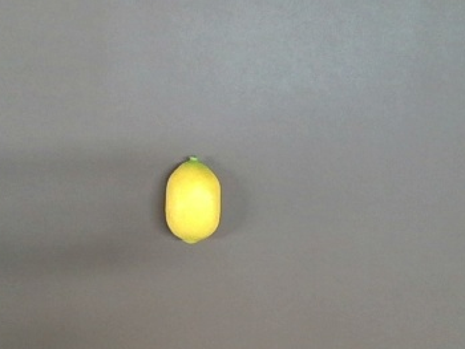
The depth of the lemon is 20.8 in.
The longest measurement of the lemon is around 3.6 in.
Side to side, the width of the lemon is about 2.2 in.
